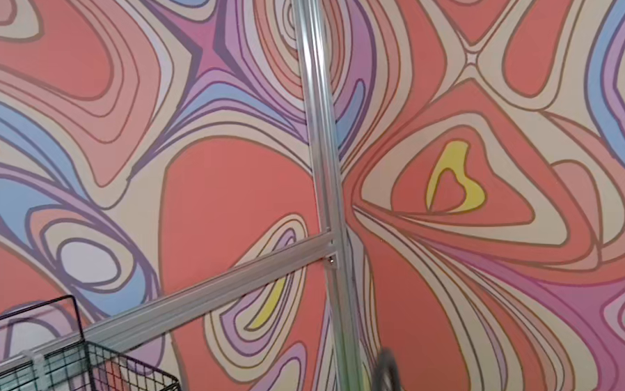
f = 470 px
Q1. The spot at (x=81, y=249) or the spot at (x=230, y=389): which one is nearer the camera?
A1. spot at (x=81, y=249)

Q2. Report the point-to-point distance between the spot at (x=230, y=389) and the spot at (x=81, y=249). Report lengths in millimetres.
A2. 273

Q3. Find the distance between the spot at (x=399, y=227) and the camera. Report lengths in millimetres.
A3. 721

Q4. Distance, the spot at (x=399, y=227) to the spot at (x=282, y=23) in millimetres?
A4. 346

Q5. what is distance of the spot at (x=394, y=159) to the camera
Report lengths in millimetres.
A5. 708

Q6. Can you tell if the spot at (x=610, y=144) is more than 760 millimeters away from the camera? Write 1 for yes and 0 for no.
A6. 0

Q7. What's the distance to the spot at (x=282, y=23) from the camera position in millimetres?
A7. 743

